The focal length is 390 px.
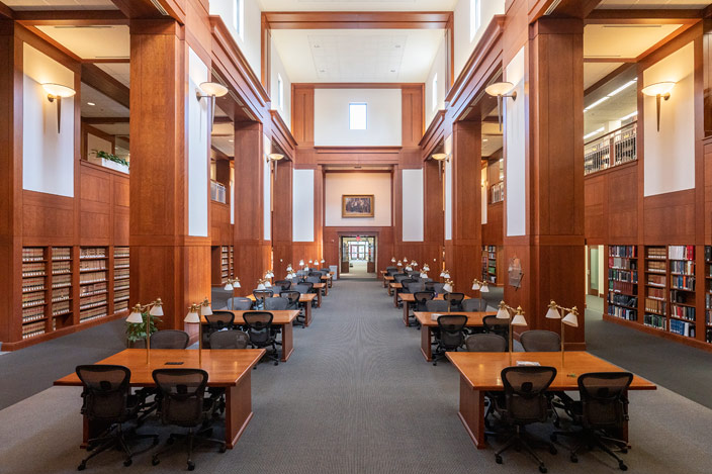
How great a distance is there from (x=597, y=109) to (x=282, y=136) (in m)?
12.0

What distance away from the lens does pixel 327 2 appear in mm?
13561

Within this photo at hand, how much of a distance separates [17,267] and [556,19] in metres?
11.3

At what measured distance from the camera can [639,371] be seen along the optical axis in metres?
6.57

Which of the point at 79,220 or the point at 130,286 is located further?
the point at 79,220

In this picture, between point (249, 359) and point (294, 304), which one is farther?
point (294, 304)

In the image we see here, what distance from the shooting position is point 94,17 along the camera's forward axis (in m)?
7.33

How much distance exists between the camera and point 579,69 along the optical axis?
712 centimetres

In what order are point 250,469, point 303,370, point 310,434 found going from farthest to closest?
point 303,370, point 310,434, point 250,469

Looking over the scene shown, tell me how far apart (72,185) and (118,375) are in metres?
7.54

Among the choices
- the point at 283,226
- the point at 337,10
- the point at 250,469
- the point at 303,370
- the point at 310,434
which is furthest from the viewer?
the point at 283,226

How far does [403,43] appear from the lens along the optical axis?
16.4 metres

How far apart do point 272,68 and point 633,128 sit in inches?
499

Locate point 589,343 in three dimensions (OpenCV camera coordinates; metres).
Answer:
(5.00, 2.29, 8.42)

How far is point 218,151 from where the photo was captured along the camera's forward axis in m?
19.4

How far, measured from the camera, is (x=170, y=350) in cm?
527

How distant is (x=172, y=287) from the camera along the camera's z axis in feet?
22.7

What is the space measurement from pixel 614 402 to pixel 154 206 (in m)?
7.18

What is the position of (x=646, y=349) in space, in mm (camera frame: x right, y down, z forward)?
(5938, 2297, 8009)

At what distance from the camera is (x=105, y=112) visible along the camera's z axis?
43.7 feet

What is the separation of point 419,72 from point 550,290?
49.9 ft

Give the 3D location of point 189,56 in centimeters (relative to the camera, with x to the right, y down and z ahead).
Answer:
(-314, -341, 751)

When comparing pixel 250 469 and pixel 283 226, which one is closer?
pixel 250 469
